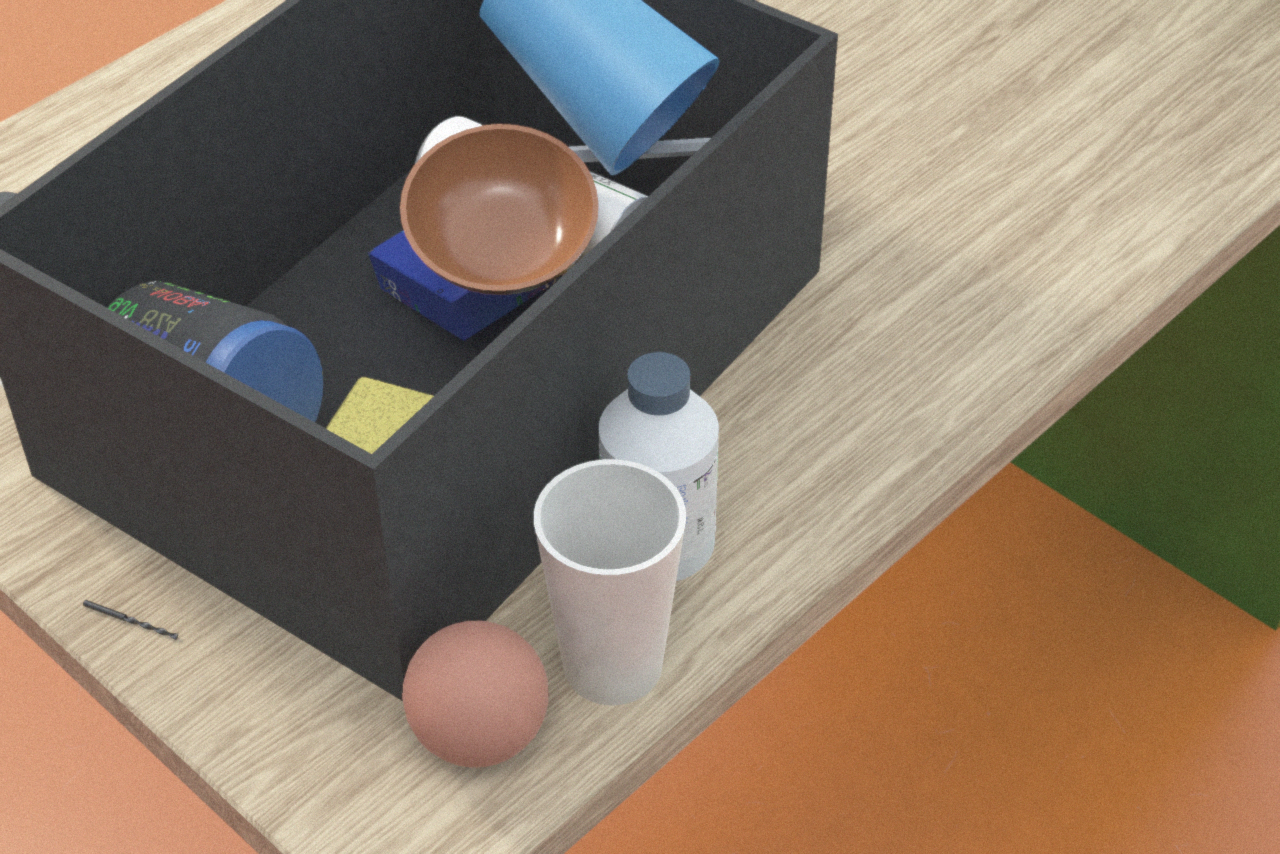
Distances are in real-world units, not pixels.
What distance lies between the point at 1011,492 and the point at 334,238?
0.899 meters

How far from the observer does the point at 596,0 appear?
1068 mm

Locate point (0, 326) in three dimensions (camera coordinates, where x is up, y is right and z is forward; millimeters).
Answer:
(49, -315, 1040)

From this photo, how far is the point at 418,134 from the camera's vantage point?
1292mm

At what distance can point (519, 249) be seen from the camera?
109.7 cm

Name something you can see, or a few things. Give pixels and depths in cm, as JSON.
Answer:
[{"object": "bowl", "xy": [499, 208], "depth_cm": 110.8}]

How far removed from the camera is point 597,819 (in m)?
1.011

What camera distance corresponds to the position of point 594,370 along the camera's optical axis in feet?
3.428

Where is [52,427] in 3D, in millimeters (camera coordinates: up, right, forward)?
(0, -300, 1077)

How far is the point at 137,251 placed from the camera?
43.92 inches

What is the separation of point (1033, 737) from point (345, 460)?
1.006 metres

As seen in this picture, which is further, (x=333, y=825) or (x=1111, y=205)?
(x=1111, y=205)

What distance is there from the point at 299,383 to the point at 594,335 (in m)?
0.166

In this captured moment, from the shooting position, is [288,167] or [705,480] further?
[288,167]

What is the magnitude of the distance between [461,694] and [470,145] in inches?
11.97

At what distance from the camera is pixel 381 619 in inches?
38.92

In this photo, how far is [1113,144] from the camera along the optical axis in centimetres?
132.1

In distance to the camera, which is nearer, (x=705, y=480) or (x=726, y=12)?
(x=705, y=480)
